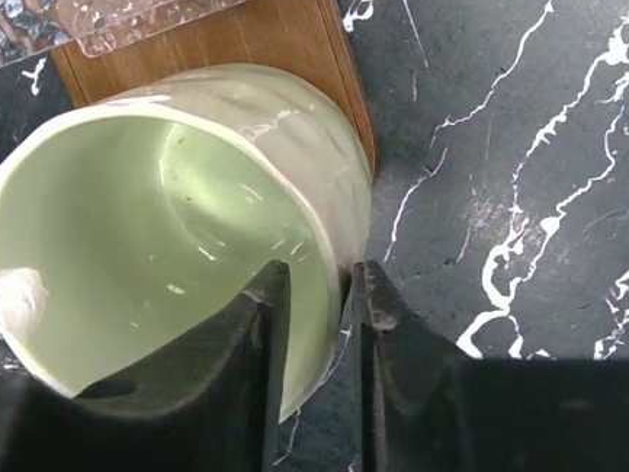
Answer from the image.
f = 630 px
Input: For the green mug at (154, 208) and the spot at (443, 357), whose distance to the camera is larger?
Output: The green mug at (154, 208)
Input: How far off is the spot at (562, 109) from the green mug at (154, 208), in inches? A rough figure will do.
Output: 6 in
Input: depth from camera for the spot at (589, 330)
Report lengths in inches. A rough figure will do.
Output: 10 in
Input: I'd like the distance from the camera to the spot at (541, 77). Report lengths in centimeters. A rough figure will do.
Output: 22 cm
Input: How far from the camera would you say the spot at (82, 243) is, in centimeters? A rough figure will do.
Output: 18 cm
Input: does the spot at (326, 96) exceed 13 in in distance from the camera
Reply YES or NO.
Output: NO
